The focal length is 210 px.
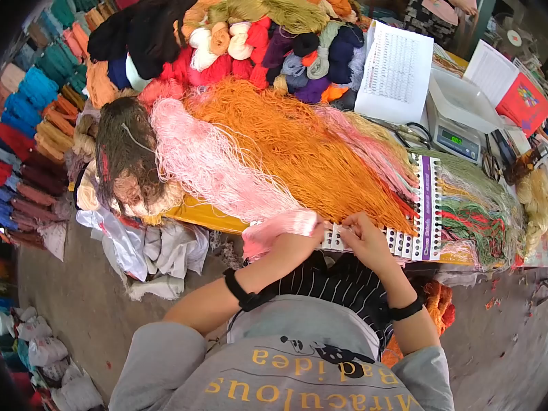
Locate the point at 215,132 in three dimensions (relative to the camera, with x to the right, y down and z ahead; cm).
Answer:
(-14.2, -17.6, 47.8)

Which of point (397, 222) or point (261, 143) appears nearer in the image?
point (397, 222)

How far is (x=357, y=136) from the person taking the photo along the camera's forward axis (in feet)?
1.50

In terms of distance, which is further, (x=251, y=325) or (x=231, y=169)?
(x=231, y=169)

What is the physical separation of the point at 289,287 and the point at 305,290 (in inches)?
1.51

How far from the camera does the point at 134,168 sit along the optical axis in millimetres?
435

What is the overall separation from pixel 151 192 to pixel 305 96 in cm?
45.9

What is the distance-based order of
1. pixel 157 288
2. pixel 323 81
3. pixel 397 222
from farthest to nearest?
pixel 157 288, pixel 323 81, pixel 397 222

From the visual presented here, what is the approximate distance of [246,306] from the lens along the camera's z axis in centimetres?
34.7

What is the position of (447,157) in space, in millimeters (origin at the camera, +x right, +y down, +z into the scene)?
(470, -135, 422)

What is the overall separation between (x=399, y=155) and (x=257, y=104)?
0.36 metres

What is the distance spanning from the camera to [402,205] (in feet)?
1.29

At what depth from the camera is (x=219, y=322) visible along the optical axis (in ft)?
1.01

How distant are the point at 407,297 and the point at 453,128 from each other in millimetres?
522

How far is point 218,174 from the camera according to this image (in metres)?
0.49

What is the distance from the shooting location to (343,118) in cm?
49.2

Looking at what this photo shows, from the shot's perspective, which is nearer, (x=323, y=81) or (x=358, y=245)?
(x=358, y=245)

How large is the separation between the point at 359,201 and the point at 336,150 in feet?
0.41

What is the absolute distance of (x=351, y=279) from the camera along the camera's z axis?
501mm

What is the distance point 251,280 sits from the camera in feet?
1.08

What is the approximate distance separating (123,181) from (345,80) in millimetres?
592

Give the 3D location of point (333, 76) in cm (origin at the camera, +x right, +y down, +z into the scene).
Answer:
(14.3, -32.3, 43.8)

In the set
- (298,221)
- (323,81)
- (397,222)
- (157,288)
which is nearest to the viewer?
(298,221)
